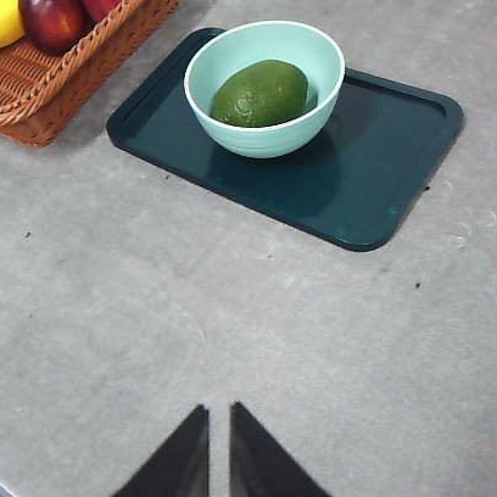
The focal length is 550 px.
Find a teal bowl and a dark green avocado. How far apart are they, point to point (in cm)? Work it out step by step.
Teal bowl: pixel (316, 118), depth: about 39.3 cm
Dark green avocado: pixel (262, 93), depth: about 40.9 cm
Offset across the image: about 4.4 cm
Depth offset = 40.9 - 39.3 = 1.6 cm
Straight-line distance = sqrt(offset across the image^2 + depth offset^2) = sqrt(4.4^2 + 1.6^2) = 4.7 cm
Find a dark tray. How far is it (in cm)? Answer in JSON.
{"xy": [366, 171], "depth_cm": 42.3}
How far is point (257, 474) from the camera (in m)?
0.09
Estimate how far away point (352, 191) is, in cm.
41.4
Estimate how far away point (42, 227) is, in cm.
44.5
